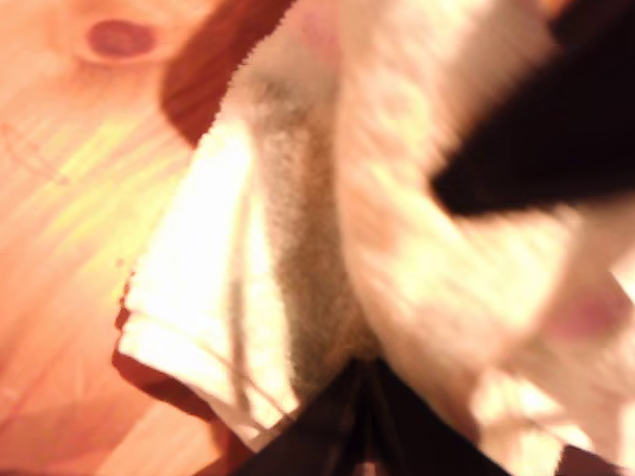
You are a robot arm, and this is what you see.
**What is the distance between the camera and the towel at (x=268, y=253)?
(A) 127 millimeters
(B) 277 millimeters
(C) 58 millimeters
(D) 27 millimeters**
(A) 127 millimeters

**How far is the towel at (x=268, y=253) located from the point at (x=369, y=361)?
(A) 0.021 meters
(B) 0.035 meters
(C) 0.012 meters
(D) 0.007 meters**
(B) 0.035 meters

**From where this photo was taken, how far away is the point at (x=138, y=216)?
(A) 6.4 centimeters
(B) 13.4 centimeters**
(B) 13.4 centimeters

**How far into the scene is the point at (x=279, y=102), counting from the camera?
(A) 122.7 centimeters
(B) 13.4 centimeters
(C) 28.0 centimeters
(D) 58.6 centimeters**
(B) 13.4 centimeters

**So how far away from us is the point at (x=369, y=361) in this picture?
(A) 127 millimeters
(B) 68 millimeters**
(A) 127 millimeters

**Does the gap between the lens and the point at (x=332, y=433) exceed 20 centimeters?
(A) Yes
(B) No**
(B) No

